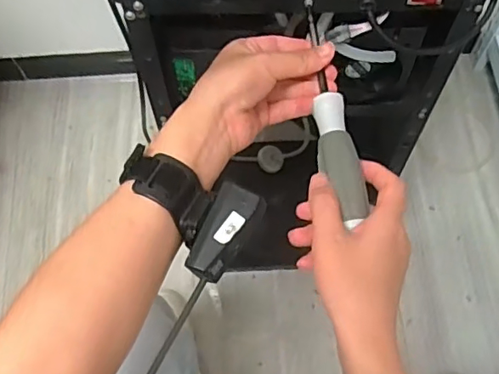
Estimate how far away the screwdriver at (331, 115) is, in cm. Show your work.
Edge pixels: (306, 0), (365, 219)
True size across the line of sight ≈ 18.1 cm
Apparent size = √((365 - 306)² + (219 - 0)²) = 227 px
Focal length ≈ 540 px
Distance from the camera = focal length · true size / apparent size = 540 · 18.1 / 227 = 43.1 cm
